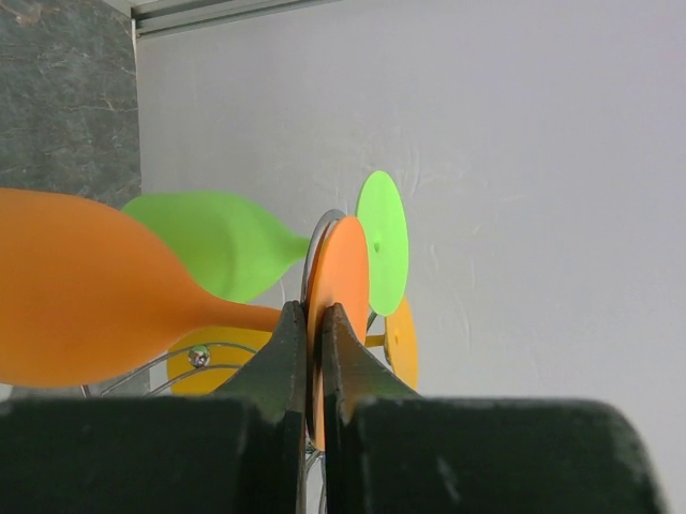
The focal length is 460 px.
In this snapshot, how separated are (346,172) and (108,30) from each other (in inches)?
12.19

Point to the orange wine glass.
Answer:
(30,284)

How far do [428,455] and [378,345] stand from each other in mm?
262

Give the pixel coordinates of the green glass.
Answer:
[212, 240]

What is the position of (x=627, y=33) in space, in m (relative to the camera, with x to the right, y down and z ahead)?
(0.268, -0.211, 0.448)

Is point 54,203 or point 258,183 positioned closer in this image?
point 54,203

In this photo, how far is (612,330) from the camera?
463mm

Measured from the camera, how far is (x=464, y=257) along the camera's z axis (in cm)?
49.9

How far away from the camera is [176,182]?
1.922ft

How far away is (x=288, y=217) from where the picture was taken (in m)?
0.550

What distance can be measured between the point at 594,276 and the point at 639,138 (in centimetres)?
13.7

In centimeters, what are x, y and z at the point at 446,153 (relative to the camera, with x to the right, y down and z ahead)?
(10.9, -11.0, 49.9)

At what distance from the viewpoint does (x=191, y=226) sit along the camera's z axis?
258 mm

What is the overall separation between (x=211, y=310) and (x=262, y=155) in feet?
1.396

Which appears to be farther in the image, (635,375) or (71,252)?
(635,375)

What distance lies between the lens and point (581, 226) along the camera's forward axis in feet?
1.532

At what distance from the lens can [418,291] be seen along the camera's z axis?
514 millimetres

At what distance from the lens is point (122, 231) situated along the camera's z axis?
0.546ft

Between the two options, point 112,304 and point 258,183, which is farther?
point 258,183
